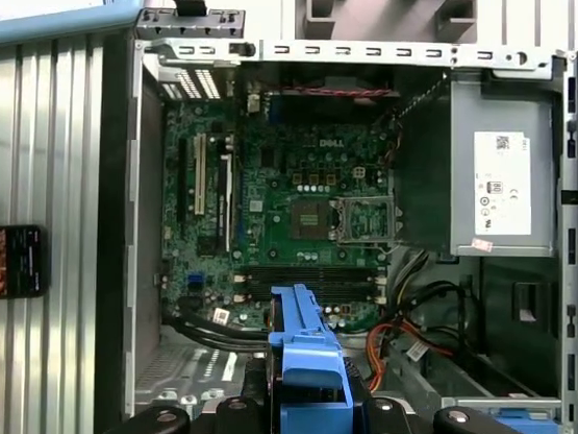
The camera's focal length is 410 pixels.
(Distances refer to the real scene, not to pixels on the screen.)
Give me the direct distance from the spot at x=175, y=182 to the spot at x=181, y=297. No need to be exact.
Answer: 12 cm
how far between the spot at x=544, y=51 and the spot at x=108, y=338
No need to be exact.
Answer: 38 cm
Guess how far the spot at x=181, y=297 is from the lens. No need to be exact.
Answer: 43 cm
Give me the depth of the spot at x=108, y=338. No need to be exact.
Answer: 29 cm
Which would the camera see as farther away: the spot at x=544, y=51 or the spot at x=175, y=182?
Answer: the spot at x=175, y=182
